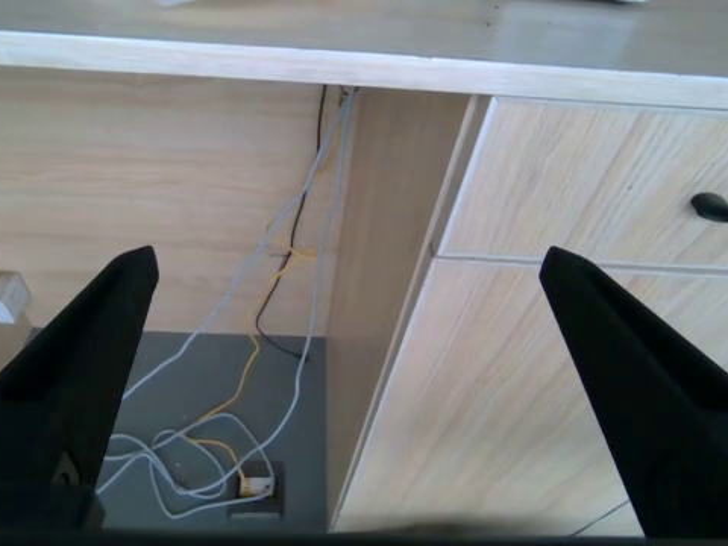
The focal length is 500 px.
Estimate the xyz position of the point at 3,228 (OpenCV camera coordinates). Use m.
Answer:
(-0.718, -0.090, 0.976)

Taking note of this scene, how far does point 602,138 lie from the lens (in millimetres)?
306

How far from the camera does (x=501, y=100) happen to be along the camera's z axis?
0.921 ft

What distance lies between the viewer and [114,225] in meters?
0.98

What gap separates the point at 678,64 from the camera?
11.46 inches

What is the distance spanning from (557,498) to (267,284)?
26.53 inches

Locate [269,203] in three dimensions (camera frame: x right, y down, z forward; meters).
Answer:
(-0.177, -0.128, 0.963)

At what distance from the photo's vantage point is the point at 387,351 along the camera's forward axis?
18.84 inches

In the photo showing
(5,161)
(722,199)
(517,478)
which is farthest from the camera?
(5,161)

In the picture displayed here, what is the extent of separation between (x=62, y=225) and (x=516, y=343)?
2.964ft

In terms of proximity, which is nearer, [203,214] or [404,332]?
[404,332]

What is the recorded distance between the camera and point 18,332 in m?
1.12

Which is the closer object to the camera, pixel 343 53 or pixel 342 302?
pixel 343 53

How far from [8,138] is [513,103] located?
0.89 meters

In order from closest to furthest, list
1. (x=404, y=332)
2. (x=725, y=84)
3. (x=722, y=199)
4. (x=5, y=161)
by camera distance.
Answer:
(x=725, y=84) → (x=722, y=199) → (x=404, y=332) → (x=5, y=161)

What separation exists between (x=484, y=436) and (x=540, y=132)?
0.41 meters

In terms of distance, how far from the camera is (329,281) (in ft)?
3.66

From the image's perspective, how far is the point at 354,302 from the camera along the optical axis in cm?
75.2

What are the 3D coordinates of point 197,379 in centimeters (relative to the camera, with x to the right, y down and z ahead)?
(-38.4, 25.0, 116.7)

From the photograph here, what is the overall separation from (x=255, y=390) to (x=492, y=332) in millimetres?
831

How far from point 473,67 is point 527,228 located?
12.7cm

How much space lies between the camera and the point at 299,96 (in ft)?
2.67

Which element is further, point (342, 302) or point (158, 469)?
point (158, 469)
